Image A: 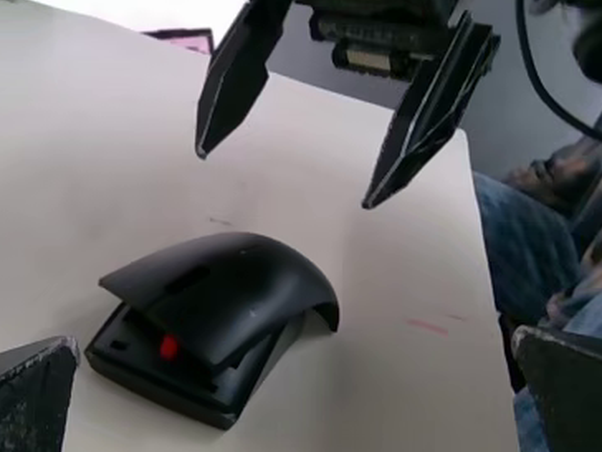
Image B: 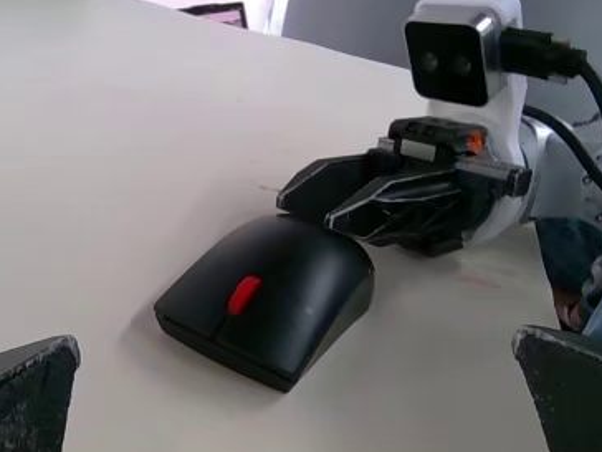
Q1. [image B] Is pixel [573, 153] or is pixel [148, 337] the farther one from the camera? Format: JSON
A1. {"result": "pixel [573, 153]"}

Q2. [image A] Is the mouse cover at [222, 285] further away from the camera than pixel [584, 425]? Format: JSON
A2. {"result": true}

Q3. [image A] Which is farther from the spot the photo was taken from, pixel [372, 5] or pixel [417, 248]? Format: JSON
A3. {"result": "pixel [417, 248]"}

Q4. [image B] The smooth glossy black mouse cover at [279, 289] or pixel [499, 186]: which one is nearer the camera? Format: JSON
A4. {"result": "smooth glossy black mouse cover at [279, 289]"}

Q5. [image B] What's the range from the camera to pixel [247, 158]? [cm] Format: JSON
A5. {"result_cm": 40.7}

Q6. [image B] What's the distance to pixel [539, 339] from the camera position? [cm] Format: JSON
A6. {"result_cm": 10.0}

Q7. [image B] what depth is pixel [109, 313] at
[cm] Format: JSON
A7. {"result_cm": 23.0}

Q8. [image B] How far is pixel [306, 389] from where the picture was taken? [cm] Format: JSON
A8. {"result_cm": 21.7}

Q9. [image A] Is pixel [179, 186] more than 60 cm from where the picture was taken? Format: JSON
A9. {"result": false}

